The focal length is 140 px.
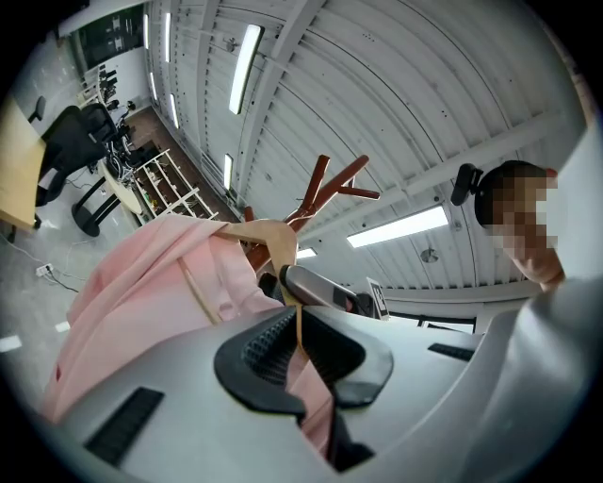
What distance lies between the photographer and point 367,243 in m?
1.69

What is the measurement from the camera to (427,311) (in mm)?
1932

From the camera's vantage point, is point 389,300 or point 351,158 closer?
point 351,158

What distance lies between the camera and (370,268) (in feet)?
8.55

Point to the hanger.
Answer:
(268, 239)

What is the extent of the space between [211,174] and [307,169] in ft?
10.18

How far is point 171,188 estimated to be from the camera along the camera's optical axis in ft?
9.40

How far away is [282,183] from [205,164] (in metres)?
2.71

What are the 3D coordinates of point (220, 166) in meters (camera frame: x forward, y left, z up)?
(3.351, 2.193, 1.975)

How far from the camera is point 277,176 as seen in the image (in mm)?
2487

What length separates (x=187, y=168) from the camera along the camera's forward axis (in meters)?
3.31

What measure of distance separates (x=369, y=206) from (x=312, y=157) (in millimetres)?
1008

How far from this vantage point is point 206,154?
331.3cm

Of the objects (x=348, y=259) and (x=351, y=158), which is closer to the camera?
(x=351, y=158)

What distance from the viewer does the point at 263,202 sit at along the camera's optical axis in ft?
11.11

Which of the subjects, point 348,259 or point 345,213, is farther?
point 348,259

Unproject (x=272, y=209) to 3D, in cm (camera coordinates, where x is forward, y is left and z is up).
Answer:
(333.7, 68.9, 69.6)

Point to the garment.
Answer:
[142,283]

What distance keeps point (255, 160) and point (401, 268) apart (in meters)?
3.28
